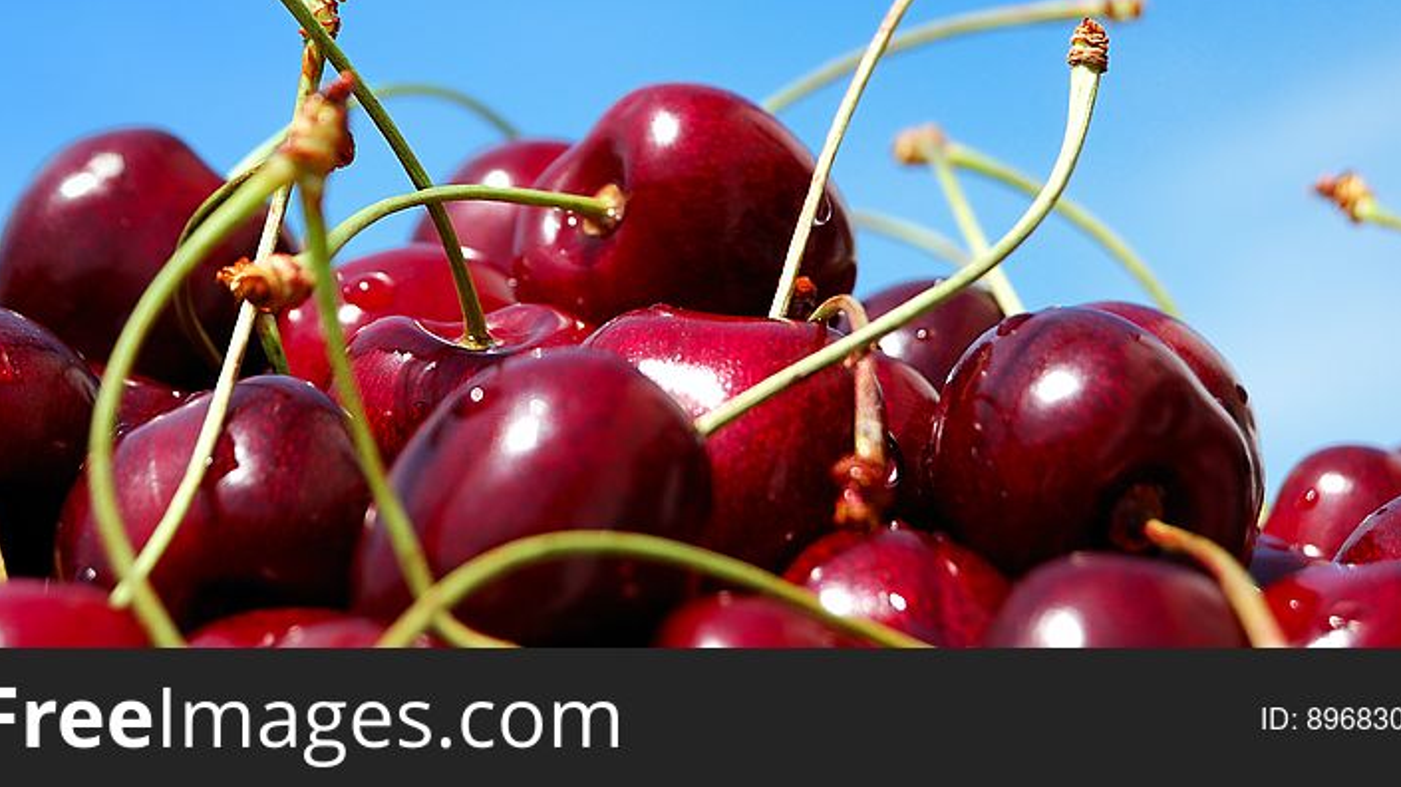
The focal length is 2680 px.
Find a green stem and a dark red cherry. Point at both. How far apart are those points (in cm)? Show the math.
Green stem: pixel (630, 549), depth ≈ 15.1 cm
Dark red cherry: pixel (541, 487), depth ≈ 15.8 cm
Offset in the image plane ≈ 0.6 cm
Depth offset = 15.8 - 15.1 = 0.7 cm
Distance = √(offset in the image plane² + depth offset²) = √(0.6² + 0.7²) = 0.9 cm
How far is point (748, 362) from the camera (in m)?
0.185
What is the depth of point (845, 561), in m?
0.174
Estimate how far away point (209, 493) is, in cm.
17.1
